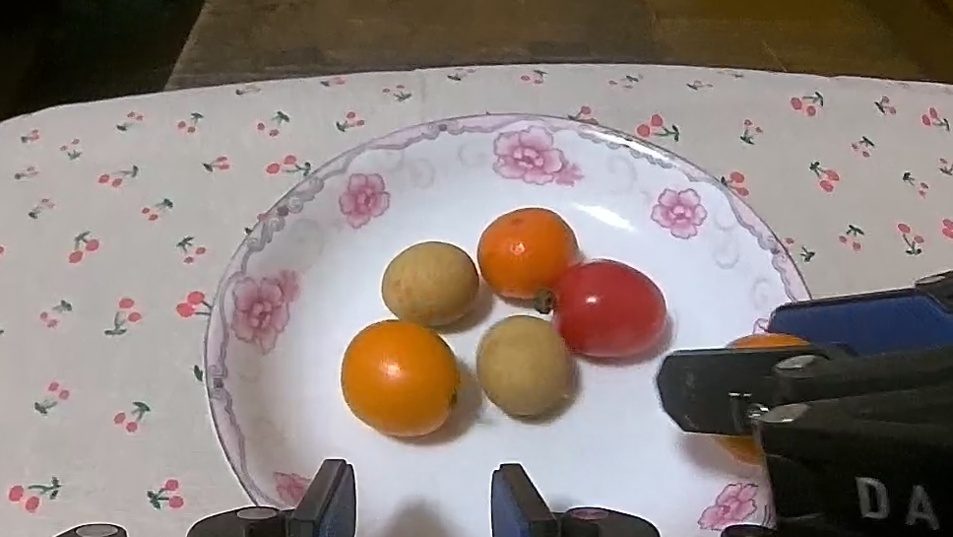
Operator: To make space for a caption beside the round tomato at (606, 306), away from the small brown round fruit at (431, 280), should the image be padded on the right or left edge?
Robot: right
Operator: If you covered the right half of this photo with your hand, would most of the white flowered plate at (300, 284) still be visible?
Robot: yes
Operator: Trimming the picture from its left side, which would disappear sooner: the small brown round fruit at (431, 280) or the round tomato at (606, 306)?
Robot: the small brown round fruit
